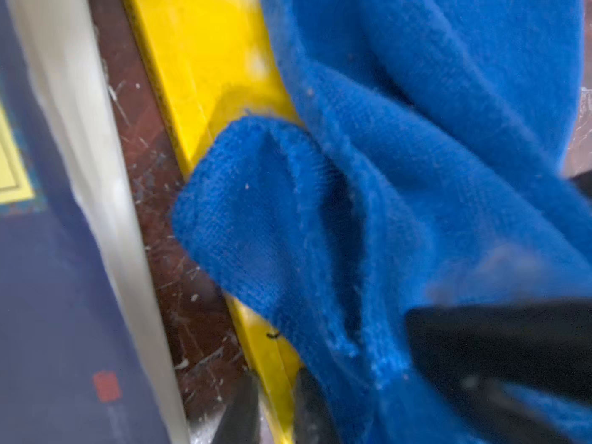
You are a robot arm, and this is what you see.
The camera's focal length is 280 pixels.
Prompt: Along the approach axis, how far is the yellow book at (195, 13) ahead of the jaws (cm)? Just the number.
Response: 3.0

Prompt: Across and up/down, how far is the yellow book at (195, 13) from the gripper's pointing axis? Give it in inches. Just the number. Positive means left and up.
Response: (+0.9, +4.0)

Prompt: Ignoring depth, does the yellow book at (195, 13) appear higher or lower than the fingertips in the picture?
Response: higher

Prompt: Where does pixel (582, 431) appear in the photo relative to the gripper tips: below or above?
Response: below

